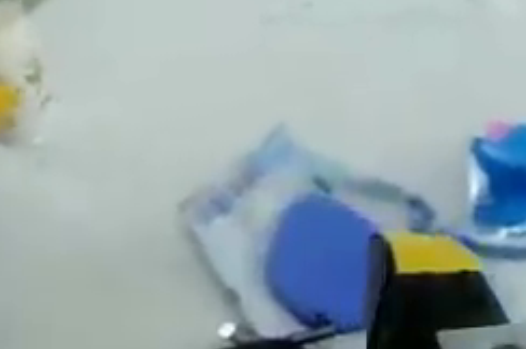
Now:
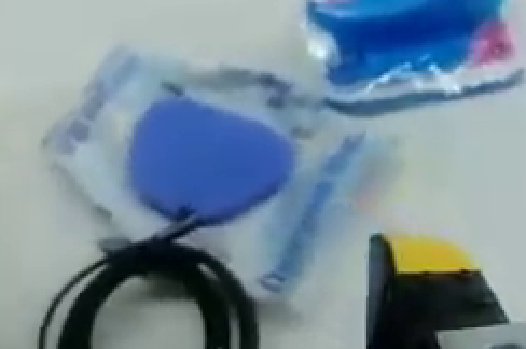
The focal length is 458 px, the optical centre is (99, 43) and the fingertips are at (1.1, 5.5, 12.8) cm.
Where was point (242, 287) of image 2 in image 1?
out of view
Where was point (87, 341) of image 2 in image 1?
out of view
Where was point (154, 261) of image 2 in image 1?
out of view
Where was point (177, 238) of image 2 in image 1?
[307, 343]
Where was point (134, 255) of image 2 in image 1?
out of view
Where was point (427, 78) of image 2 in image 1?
out of view
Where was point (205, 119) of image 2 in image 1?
[352, 227]
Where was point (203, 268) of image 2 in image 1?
out of view
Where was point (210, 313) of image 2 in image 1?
out of view
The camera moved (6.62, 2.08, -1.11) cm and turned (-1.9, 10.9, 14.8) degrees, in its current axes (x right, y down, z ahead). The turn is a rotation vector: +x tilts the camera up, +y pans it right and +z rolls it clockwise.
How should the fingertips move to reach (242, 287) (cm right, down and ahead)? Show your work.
In image 1: out of view, so can't triangulate
Depth by eye ~ 17.2 cm
Right of the camera ~ 6.2 cm
Down from the camera ~ 10.6 cm
From the fingertips = (right, down, depth) - fingertips = (6.2, 10.6, 17.2) - (1.1, 5.5, 12.8) = (5.1, 5.1, 4.4) cm
Between the fingers? no
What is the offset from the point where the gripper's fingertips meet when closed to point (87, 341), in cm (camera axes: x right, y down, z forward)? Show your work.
In image 1: out of view, so can't triangulate
Depth by eye ~ 20.0 cm
Right of the camera ~ -0.6 cm
Down from the camera ~ 15.4 cm
From the fingertips = (right, down, depth) - fingertips = (-0.6, 15.4, 20.0) - (1.1, 5.5, 12.8) = (-1.7, 9.9, 7.2) cm
Between the fingers? no
